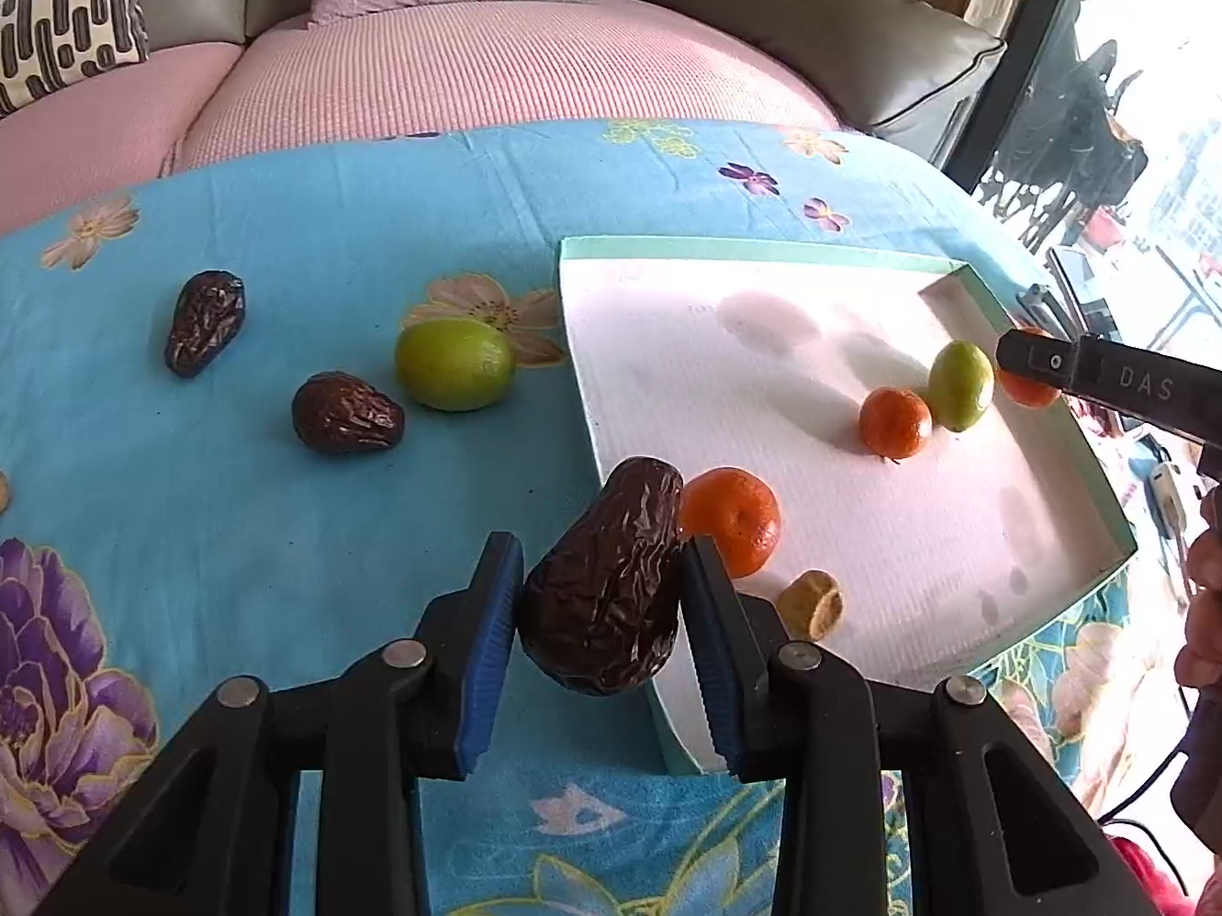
(1) A lid slides in horizontally and hides the green fruit at (x=454, y=363) only after hiding the tiny orange fruit at (x=730, y=505). From which side of the image does it enter: left or right?
Solution: right
(2) To keep a tool well away from the green fruit at (x=454, y=363), on which side of the tiny orange fruit at (x=730, y=505) should it wait, right or left in the image?
Solution: right
(3) If this image were a map with north pointing down, which of the wrinkled dark date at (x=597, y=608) or the green fruit at (x=454, y=363) would lie further north?
Solution: the wrinkled dark date
(4) If you pan a magnifier downward starting at the photo's top edge, which of the wrinkled dark date or the green fruit at (x=454, y=363) does it pass over first?
Solution: the green fruit
(5) Suppose a person claims the wrinkled dark date is closer to the lens than the green fruit at (x=454, y=363). Is that person wrong or right?
Solution: right
